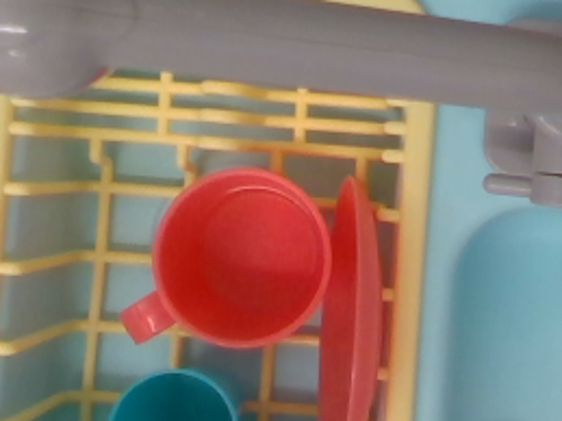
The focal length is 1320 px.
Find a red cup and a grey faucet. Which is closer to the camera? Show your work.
Red cup: pixel (241, 246), depth ≈ 47.5 cm
Grey faucet: pixel (35, 9), depth ≈ 23.1 cm
Compare the depths: 23.1 < 47.5
Answer: grey faucet
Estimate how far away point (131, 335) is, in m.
0.444
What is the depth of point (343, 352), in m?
0.418
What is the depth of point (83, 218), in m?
0.477
